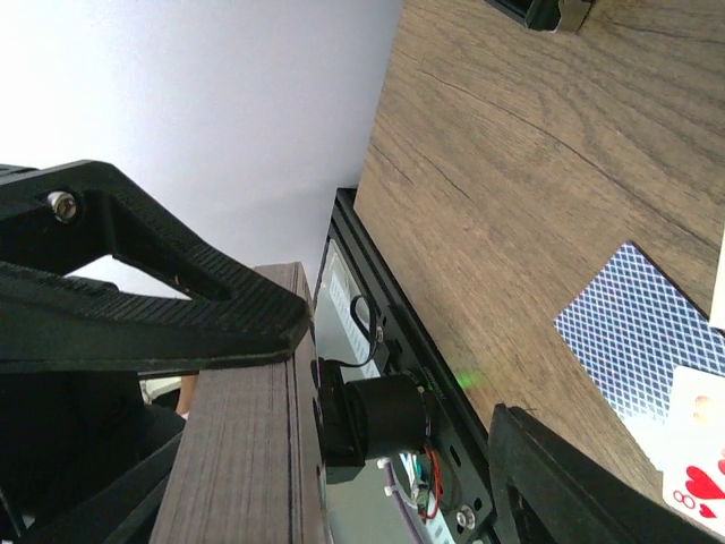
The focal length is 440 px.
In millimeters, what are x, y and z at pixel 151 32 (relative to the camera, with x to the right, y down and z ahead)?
(-194, -222, 405)

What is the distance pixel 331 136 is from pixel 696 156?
407 mm

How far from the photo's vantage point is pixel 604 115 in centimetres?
21.4

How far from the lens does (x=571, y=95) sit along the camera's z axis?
0.232 m

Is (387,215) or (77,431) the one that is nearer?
(77,431)

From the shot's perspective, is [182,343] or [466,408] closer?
[182,343]

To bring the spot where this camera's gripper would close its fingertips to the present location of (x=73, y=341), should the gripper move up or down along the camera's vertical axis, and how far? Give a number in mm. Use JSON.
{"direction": "up", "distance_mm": 23}

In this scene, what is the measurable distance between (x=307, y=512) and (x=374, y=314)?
0.394m

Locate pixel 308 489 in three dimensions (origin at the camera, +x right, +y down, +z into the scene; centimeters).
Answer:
(-0.7, 3.0, 6.1)

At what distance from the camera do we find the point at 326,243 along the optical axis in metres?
0.623

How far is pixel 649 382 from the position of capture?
196 mm

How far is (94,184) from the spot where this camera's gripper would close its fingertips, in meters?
0.088

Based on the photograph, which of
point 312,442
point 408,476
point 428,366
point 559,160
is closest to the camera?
point 312,442

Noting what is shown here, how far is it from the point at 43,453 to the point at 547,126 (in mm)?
268

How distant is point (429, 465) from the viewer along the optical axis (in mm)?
351

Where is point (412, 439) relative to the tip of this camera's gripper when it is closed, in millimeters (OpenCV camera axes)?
(40, 96, 249)

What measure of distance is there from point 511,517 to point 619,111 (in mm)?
199

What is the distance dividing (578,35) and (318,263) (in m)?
0.471

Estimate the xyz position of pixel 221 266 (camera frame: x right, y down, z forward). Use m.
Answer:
(-0.030, -0.001, 0.097)

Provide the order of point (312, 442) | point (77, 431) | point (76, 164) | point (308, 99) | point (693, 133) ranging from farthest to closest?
point (308, 99)
point (693, 133)
point (77, 431)
point (76, 164)
point (312, 442)

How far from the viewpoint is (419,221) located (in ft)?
1.253

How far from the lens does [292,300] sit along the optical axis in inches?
3.58

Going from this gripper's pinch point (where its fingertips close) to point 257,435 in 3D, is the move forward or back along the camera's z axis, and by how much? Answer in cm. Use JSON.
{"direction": "back", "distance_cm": 2.9}

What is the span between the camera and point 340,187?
1.891ft

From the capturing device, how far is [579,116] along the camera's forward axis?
22.7 cm

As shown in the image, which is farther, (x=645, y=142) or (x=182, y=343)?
(x=645, y=142)

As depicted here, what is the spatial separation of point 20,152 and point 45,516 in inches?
17.33
